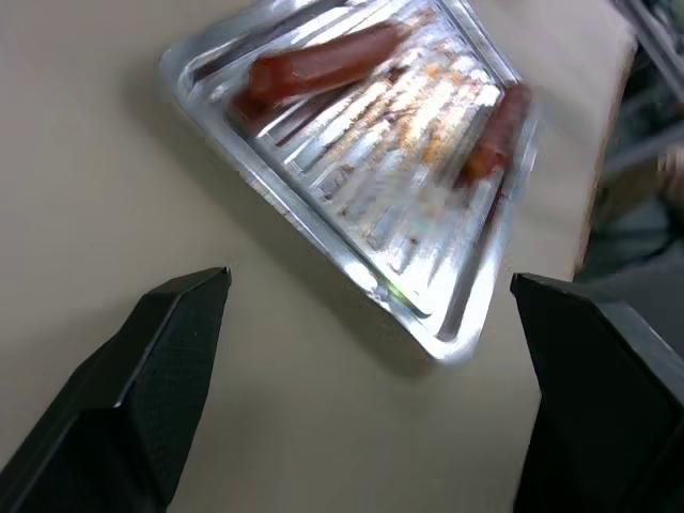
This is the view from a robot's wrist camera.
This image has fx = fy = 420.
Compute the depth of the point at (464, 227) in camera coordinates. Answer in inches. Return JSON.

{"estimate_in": 7.9}

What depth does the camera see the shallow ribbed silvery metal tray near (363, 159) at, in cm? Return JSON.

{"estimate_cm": 18.0}

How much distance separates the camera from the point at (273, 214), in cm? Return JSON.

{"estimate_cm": 14.4}

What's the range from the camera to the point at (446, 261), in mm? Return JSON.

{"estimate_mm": 185}

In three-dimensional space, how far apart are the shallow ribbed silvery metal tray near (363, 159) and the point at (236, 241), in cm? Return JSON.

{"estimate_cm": 7.4}

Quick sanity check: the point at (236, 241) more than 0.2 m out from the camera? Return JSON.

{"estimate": false}

